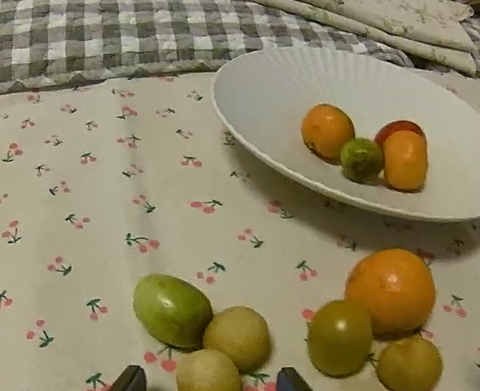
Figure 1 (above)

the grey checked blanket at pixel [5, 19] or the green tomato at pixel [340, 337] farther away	The grey checked blanket
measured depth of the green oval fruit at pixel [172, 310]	17.9 cm
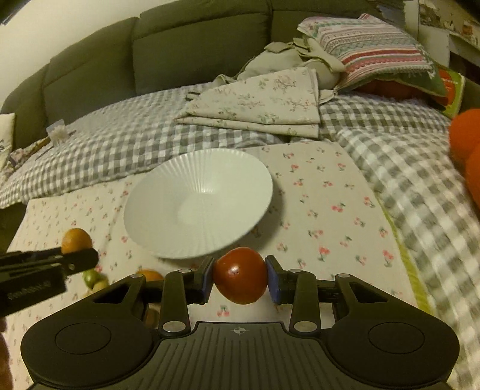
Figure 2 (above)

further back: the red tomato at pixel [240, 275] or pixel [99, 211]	Pixel [99, 211]
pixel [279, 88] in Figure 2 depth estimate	47.8 cm
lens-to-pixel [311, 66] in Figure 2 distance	44.6 cm
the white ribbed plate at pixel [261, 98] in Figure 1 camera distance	31.7 cm
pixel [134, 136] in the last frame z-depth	44.6 cm
